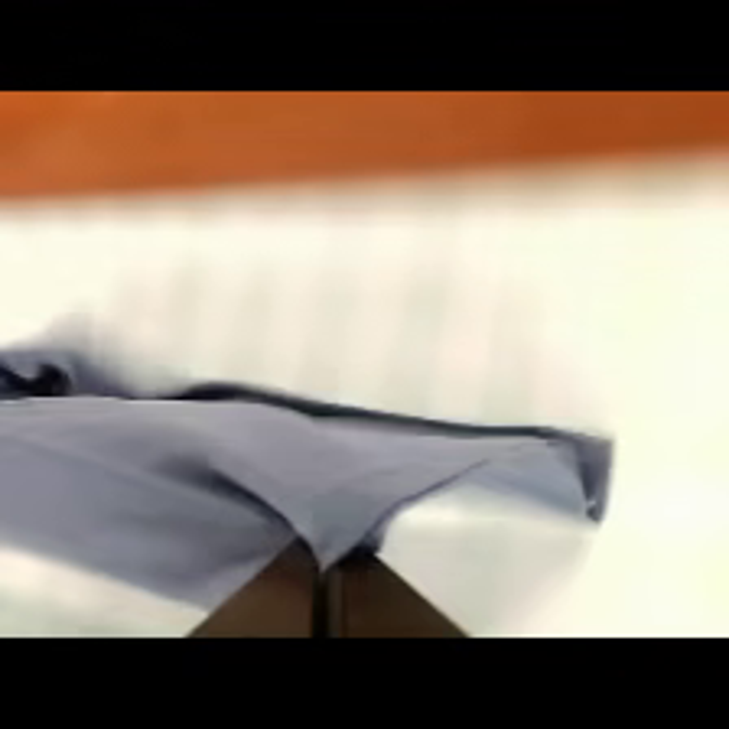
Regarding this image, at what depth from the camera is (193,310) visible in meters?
0.670

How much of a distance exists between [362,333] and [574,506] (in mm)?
205

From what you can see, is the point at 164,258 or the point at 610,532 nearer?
the point at 610,532

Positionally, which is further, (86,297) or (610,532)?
(86,297)

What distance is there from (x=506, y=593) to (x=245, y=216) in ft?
1.258

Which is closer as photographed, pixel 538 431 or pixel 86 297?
pixel 538 431

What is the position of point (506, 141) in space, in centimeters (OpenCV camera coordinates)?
(13.7, -19.0, 53.8)

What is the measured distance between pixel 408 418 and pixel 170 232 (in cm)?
29.4

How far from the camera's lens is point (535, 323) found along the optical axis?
0.532 m

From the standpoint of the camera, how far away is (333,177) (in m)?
0.625

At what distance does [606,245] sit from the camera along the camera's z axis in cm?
51.5

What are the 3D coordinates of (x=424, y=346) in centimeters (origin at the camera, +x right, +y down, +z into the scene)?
(8.2, -4.5, 56.8)

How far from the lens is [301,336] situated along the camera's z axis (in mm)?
617

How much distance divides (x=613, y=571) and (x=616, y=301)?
0.181 meters

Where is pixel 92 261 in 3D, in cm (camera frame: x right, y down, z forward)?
(-22.0, -14.0, 73.2)

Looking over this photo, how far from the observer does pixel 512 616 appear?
20.26 inches

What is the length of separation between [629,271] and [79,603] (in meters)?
0.514

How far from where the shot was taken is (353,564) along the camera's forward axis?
16.7 cm

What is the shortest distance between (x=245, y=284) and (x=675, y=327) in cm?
34.0

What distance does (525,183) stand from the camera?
564mm

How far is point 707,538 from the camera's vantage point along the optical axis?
47.3 centimetres
